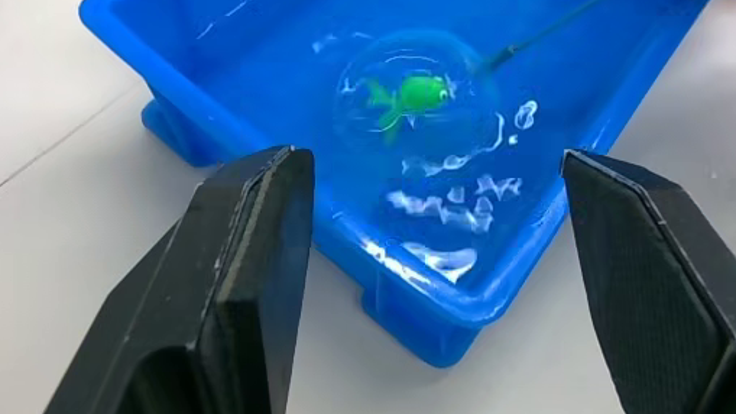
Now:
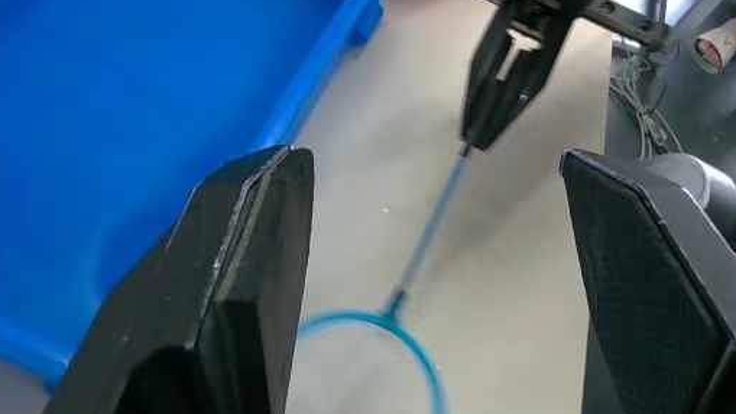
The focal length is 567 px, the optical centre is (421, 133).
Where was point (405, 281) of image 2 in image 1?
hidden
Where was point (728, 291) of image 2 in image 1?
on the gripper
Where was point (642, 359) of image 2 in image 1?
on the gripper
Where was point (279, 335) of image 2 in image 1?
on the gripper
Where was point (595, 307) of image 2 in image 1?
on the gripper
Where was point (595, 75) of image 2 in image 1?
out of view
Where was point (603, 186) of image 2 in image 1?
on the gripper
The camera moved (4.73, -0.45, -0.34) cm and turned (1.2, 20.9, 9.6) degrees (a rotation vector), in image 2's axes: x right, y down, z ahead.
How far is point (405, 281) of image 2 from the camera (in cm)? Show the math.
Match in image 1: hidden, so can't triangulate
Estimated depth ≈ 25.5 cm
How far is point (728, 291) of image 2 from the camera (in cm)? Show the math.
Match in image 1: it moves with the camera, so can't triangulate
Estimated depth ≈ 6.0 cm
